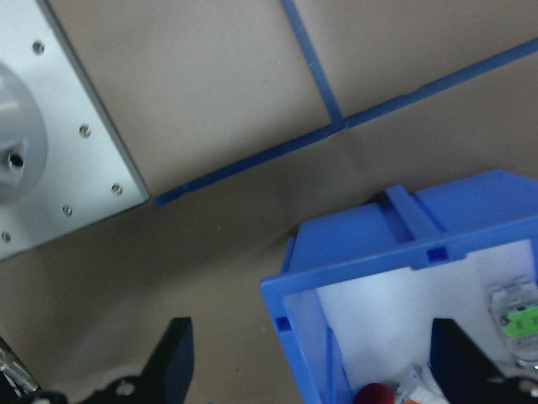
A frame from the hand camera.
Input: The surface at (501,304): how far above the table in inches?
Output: 1.4 in
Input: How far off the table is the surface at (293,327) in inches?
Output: 5.4 in
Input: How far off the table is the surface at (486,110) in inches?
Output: 0.0 in
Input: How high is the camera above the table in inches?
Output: 13.4 in
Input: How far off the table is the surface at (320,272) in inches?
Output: 5.4 in
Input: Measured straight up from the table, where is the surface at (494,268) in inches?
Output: 0.8 in
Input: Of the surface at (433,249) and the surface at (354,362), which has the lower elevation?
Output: the surface at (354,362)
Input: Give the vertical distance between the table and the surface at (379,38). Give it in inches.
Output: 0.0 in
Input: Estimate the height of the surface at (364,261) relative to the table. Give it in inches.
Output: 5.5 in
